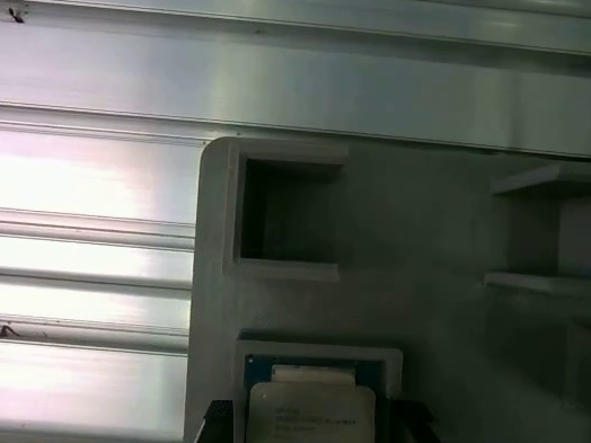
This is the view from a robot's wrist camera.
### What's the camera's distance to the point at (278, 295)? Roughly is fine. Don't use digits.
Sixteen centimetres.

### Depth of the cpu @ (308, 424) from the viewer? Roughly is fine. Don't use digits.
Fourteen centimetres.

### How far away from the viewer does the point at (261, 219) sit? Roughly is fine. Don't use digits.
Fifteen centimetres.

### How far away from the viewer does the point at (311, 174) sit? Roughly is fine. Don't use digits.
Fifteen centimetres.

